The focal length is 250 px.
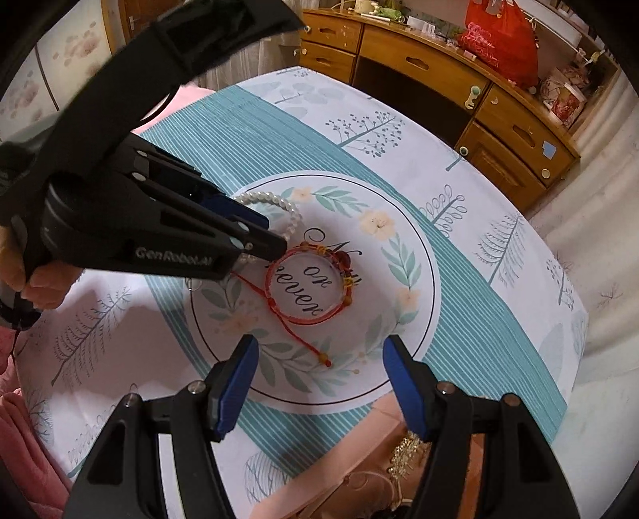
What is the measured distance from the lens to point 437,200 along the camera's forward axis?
0.222 meters

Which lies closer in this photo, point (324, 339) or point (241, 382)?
point (241, 382)

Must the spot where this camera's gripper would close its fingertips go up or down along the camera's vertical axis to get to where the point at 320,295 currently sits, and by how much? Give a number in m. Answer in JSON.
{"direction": "up", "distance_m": 0.022}

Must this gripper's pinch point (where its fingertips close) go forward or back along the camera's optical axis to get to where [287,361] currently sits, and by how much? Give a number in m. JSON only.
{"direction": "forward", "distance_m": 0.025}

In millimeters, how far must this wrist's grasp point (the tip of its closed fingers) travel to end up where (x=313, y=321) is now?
37

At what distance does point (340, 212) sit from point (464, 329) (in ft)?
0.471

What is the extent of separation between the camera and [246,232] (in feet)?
0.403

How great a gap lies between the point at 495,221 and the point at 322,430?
270mm

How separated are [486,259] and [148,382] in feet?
1.024

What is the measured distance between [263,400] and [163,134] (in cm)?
33.2

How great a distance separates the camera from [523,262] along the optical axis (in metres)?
0.207

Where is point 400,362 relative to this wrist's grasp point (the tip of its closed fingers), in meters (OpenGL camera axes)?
(0.031, 0.001, 0.039)

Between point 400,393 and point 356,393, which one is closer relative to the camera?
point 400,393

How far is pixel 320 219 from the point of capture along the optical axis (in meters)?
0.197

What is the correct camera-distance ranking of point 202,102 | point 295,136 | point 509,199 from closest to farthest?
point 295,136
point 202,102
point 509,199

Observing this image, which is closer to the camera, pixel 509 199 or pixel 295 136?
pixel 295 136

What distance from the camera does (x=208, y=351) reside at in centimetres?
15.0

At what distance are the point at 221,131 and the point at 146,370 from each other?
0.861 feet

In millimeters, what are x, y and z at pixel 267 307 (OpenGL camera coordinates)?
(-37, -23, -167)

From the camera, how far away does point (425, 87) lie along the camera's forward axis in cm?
58.4

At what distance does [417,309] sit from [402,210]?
9.2 cm

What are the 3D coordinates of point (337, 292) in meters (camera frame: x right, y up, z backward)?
(0.012, -0.012, -0.175)

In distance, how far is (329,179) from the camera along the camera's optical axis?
21.6cm

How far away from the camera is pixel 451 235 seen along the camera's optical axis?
0.206 meters

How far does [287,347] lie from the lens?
0.158 m

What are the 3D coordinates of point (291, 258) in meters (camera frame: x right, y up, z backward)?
(-0.022, 0.013, -0.182)

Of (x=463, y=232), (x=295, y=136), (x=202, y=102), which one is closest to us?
(x=463, y=232)
